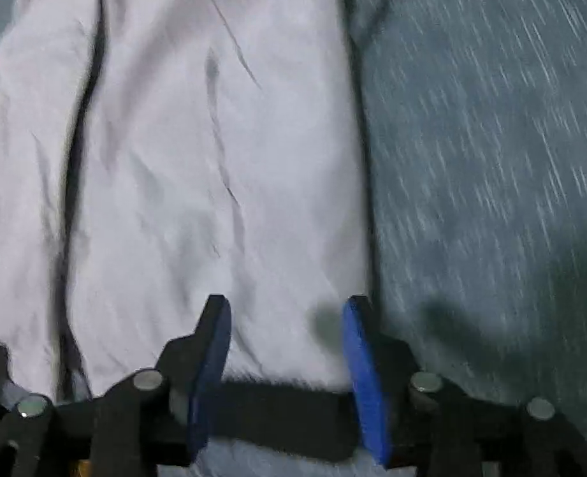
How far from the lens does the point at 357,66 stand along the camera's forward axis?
203 mm

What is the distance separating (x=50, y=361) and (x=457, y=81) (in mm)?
354

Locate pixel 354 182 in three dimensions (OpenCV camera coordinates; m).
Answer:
(0.029, -0.027, 0.184)

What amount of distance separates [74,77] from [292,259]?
310 mm

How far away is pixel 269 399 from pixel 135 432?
12.8cm

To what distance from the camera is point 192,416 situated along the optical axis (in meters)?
0.074

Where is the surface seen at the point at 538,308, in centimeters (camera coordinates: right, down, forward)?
(10.3, 3.1, 14.0)

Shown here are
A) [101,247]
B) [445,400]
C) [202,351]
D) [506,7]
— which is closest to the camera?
[445,400]

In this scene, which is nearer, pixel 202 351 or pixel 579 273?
pixel 202 351

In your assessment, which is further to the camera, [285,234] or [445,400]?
[285,234]

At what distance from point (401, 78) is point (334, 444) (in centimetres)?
18.8

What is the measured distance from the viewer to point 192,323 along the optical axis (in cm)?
20.8

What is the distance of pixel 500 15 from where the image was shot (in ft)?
0.549

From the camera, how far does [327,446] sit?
0.166 meters

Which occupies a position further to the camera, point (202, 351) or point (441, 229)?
point (441, 229)

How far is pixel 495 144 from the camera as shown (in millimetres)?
160

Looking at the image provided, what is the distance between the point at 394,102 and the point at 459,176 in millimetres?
54

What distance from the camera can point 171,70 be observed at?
0.256m

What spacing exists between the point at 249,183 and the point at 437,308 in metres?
0.117

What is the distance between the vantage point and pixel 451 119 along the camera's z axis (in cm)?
17.4

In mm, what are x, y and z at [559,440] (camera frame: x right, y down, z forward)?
(53, 42, 57)

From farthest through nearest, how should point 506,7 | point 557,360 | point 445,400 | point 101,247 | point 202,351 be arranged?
1. point 101,247
2. point 506,7
3. point 557,360
4. point 202,351
5. point 445,400

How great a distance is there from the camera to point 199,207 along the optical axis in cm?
22.2
